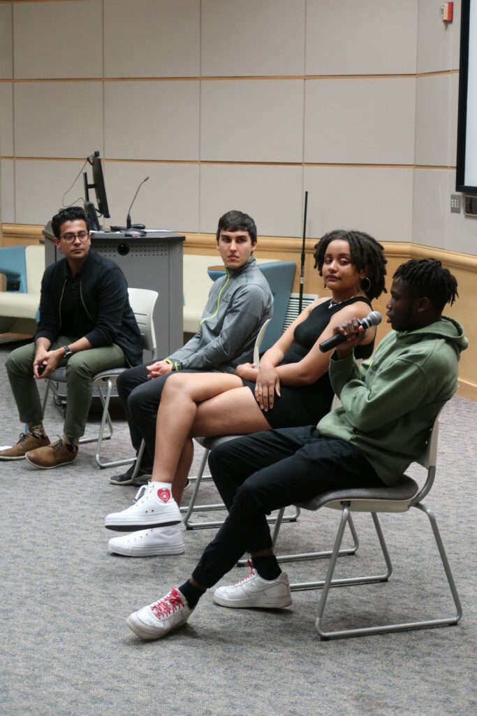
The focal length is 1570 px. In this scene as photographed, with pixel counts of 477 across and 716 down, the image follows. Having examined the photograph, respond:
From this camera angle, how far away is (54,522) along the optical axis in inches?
244

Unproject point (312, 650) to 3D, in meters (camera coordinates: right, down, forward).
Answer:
(0.21, 0.83, 4.44)

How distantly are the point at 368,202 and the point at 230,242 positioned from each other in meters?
5.35

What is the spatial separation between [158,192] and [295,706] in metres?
9.26

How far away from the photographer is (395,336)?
188 inches

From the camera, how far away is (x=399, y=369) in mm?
4369

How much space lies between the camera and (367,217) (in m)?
11.8

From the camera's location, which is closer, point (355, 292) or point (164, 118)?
point (355, 292)

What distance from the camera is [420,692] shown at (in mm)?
4022

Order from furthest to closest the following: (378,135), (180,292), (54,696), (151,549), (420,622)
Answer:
(378,135)
(180,292)
(151,549)
(420,622)
(54,696)

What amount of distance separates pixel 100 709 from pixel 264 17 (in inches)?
347

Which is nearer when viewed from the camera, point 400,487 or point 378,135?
point 400,487

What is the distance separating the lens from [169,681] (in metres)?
4.10

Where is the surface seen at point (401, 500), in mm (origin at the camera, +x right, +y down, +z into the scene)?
(469, 408, 4503)

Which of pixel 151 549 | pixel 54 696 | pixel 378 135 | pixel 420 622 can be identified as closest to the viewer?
pixel 54 696

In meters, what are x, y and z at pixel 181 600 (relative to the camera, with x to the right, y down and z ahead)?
(-0.16, 0.70, 4.51)

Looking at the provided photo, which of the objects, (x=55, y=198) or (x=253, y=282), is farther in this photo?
(x=55, y=198)

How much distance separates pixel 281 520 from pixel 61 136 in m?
8.32

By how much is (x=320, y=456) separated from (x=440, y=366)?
454 mm

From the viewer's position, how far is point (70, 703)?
153 inches

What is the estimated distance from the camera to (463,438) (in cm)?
862

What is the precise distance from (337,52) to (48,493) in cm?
574

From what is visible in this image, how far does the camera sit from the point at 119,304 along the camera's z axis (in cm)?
769
